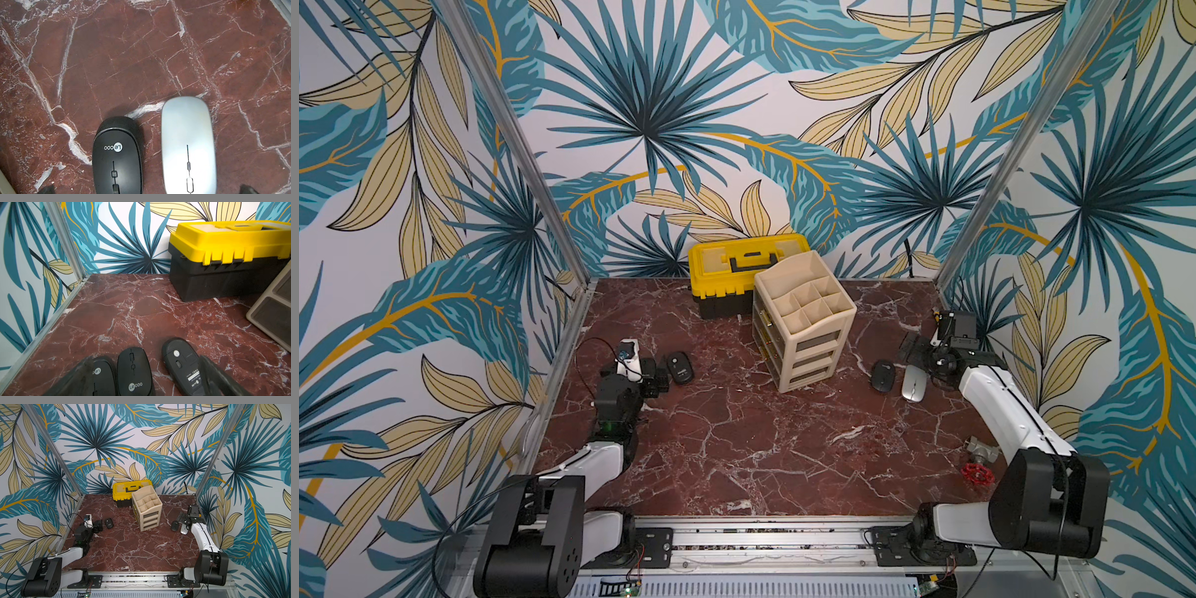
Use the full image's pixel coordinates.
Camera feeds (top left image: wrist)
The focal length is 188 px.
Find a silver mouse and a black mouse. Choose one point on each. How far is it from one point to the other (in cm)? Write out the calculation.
Silver mouse: pixel (188, 151), depth ≈ 20.0 cm
Black mouse: pixel (118, 164), depth ≈ 20.5 cm
Difference across the image ≈ 7.7 cm
Depth difference = 20.5 − 20.0 = 0.5 cm
Total distance = √(difference across the image² + depth difference²) = √(7.7² + 0.5²) = 7.7 cm
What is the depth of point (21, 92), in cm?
27.8
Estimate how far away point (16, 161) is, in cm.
26.0
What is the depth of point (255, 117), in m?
0.218
